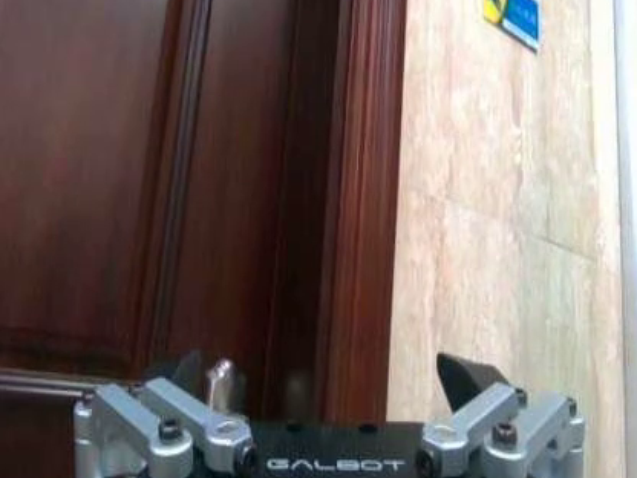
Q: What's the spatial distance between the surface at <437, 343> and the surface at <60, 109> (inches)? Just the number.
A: 17.1
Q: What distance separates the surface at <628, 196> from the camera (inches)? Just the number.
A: 32.2
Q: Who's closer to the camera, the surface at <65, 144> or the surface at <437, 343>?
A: surface at <65, 144>
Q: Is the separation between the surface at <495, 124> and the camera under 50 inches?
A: Yes.
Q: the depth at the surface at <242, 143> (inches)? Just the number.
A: 22.0
